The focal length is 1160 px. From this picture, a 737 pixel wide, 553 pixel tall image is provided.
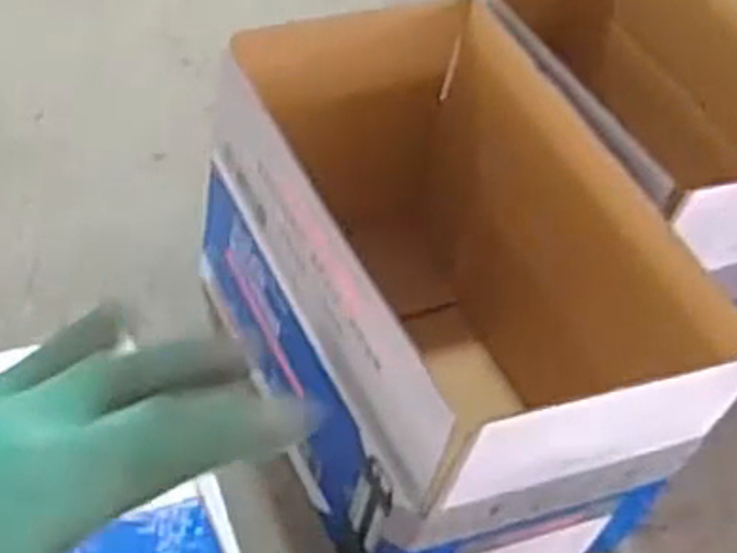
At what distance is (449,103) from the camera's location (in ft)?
3.565

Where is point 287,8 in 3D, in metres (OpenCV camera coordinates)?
(-0.101, -0.318, 1.402)

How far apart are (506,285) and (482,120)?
0.148 metres

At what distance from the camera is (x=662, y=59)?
3.916 feet

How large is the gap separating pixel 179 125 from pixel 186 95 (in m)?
0.052

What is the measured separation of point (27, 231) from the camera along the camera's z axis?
3.685 feet

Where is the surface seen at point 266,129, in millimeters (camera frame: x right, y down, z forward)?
(-80, -112, 892)

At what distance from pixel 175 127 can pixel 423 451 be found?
1.989ft

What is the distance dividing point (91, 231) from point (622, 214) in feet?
1.697

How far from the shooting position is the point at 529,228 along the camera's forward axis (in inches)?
39.91

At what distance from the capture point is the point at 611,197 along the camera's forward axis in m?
0.908

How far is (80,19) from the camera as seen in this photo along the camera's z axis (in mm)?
1346

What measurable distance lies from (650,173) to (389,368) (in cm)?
26.1

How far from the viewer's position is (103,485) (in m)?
0.285

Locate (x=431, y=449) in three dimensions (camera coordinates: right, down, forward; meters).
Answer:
(0.037, 0.112, 0.766)

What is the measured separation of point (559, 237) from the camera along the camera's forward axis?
3.202 feet

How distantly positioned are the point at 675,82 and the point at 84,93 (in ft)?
1.995

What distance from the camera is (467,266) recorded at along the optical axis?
3.704 ft
